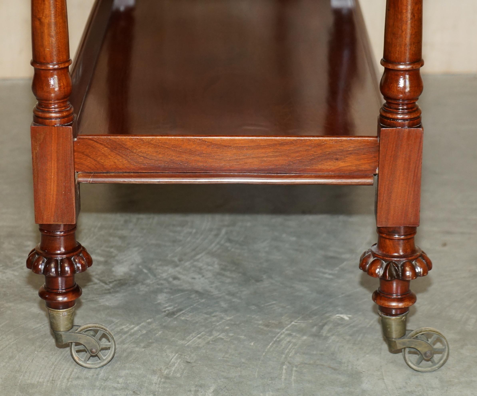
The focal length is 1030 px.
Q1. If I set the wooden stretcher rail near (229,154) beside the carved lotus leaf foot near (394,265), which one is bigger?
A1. wooden stretcher rail

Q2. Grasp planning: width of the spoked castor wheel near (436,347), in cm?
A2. 6

